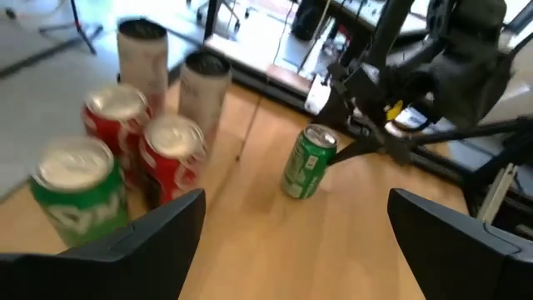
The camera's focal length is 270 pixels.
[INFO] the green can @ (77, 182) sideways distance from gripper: 161 mm left
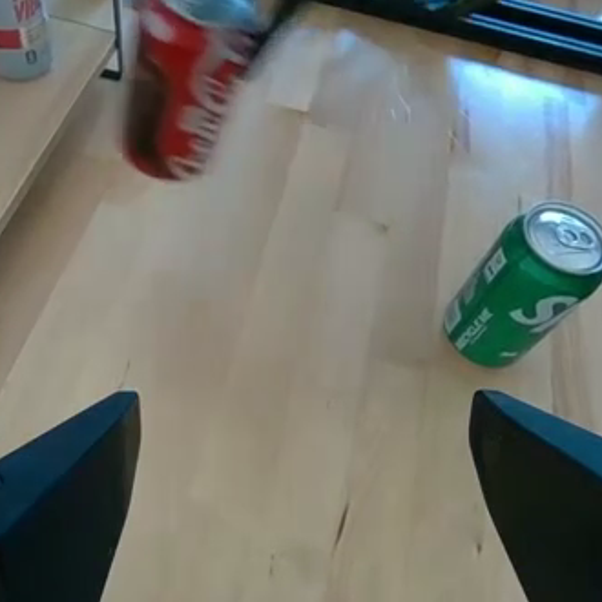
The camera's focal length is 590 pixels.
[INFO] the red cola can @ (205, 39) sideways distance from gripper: 31 mm left
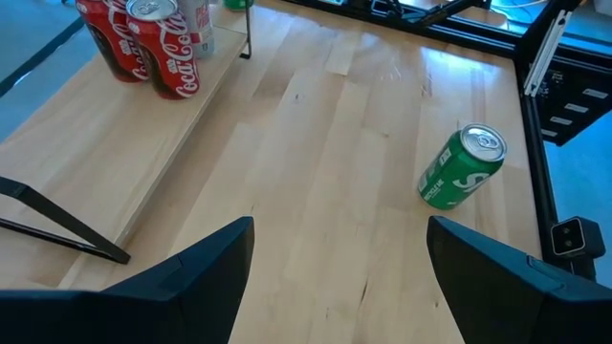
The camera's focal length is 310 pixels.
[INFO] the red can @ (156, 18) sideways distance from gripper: 181 mm left
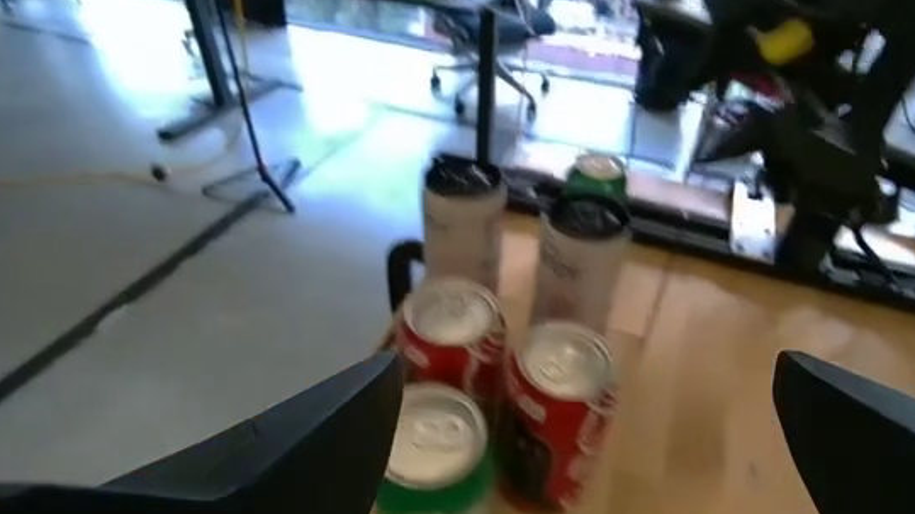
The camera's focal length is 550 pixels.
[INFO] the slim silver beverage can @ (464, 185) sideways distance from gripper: 56 mm left
